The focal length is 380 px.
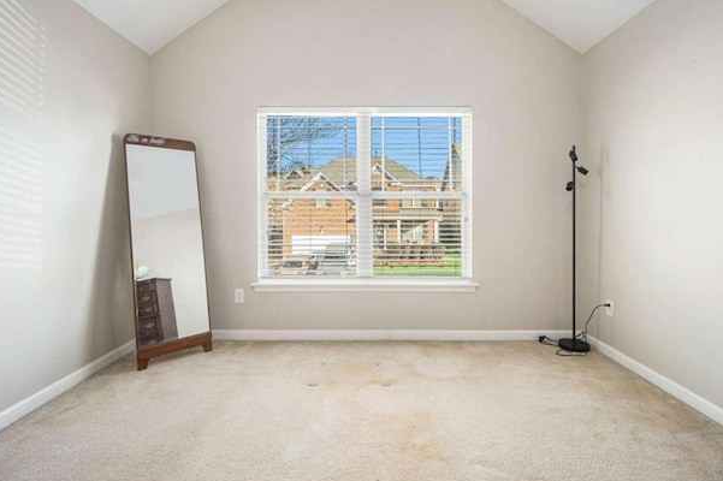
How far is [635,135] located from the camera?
249 cm

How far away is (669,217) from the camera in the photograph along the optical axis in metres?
2.23

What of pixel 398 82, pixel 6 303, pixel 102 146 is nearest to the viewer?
pixel 6 303

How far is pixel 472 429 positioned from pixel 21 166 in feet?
8.58

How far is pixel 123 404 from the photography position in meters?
2.07

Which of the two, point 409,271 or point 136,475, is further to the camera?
point 409,271

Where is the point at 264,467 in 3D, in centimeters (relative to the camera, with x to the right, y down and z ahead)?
(-39, 90, 154)

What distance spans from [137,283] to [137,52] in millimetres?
1783

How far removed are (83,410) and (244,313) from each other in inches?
51.1

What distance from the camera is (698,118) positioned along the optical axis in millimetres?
2030

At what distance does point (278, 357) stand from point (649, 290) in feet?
8.10

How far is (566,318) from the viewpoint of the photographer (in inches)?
124

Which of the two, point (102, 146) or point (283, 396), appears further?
point (102, 146)

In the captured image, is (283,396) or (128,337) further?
(128,337)

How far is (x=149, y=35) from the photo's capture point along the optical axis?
9.47ft

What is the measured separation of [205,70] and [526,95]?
2.59m

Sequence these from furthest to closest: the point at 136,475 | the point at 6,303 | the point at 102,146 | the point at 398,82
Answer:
the point at 398,82 → the point at 102,146 → the point at 6,303 → the point at 136,475

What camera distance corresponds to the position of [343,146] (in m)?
3.18

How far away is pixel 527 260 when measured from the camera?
3.12 m

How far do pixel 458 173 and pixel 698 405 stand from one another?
2.07m

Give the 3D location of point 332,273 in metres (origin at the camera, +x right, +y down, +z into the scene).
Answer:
(-0.25, 0.28, 3.25)

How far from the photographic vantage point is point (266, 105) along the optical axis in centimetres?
310

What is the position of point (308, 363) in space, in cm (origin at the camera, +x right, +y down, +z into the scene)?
(-37, 85, 265)
